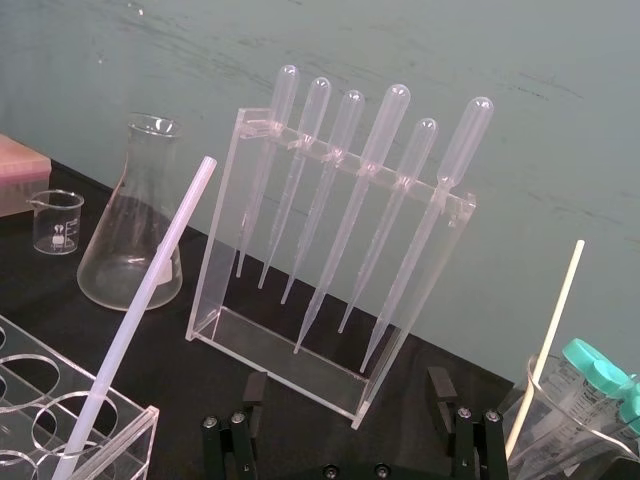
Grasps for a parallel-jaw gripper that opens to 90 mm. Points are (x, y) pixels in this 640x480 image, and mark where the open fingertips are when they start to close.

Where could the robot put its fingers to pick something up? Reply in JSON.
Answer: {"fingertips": [[15, 225], [94, 229]]}

